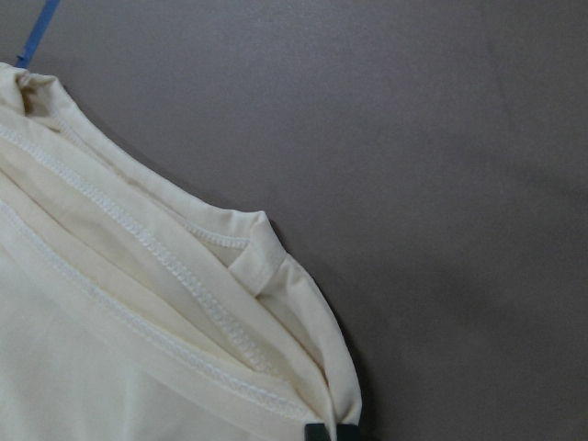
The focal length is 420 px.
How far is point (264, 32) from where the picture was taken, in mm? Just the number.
189
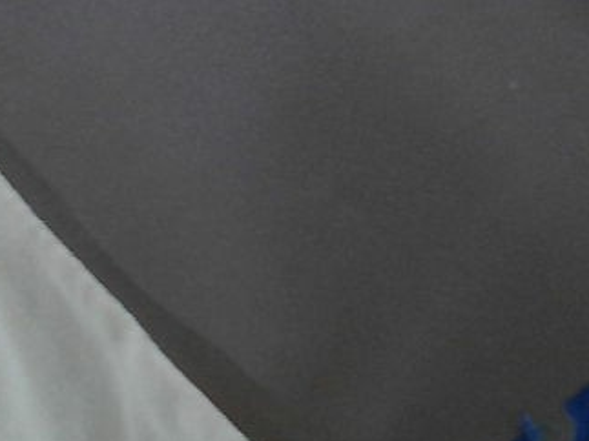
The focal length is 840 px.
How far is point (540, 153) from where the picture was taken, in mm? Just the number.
167
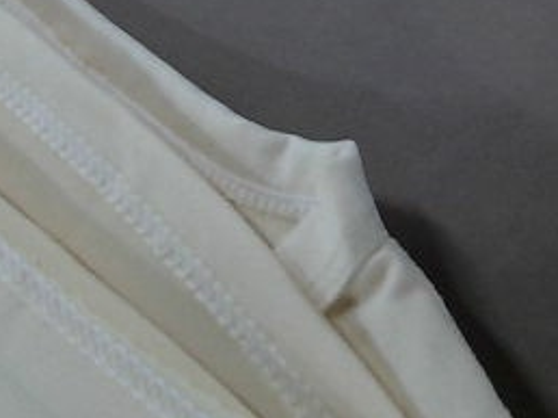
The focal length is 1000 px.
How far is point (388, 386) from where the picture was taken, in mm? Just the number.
184
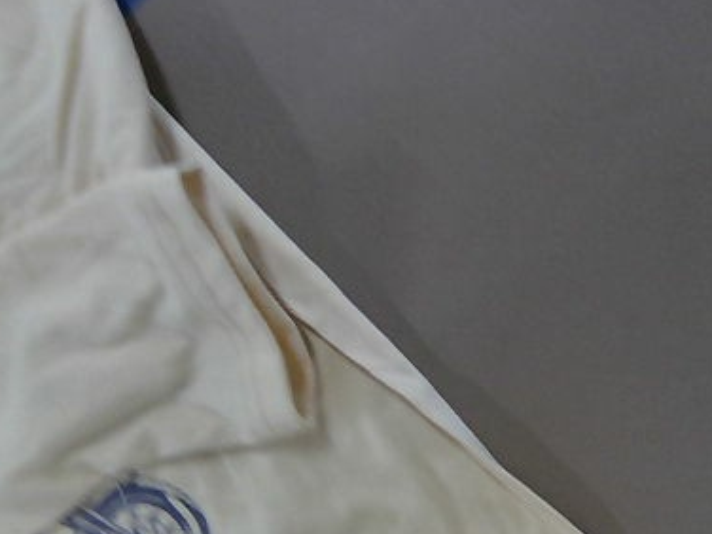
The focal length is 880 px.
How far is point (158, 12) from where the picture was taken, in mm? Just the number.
312
